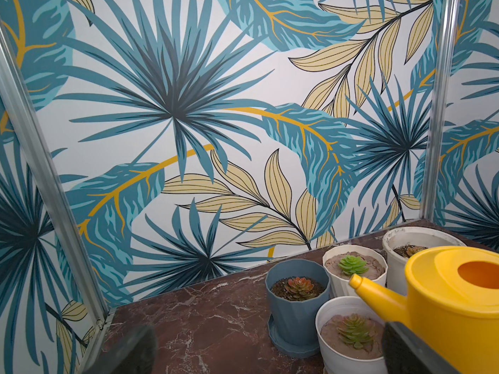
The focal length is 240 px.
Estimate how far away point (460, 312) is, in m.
0.189
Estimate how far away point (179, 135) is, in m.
0.636
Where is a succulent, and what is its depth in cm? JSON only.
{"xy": [352, 265], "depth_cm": 52.8}
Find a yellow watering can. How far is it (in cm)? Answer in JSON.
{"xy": [475, 299], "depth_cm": 19.1}
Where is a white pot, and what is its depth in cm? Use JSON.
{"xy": [340, 284], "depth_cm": 48.9}
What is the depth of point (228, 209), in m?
0.730
